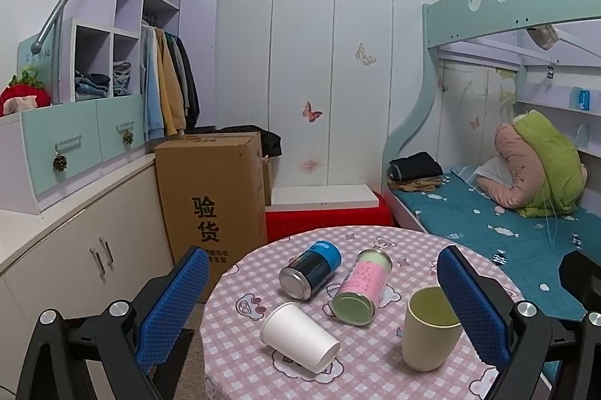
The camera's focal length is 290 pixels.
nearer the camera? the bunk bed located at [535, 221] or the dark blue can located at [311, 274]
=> It looks like the dark blue can is nearer.
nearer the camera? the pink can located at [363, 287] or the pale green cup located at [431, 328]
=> It looks like the pale green cup is nearer.
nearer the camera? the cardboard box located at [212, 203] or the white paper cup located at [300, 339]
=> It looks like the white paper cup is nearer.
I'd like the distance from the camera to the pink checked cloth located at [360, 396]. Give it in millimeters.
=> Roughly 266 mm from the viewpoint.
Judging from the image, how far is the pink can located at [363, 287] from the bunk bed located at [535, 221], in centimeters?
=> I'd say 137.9 cm.
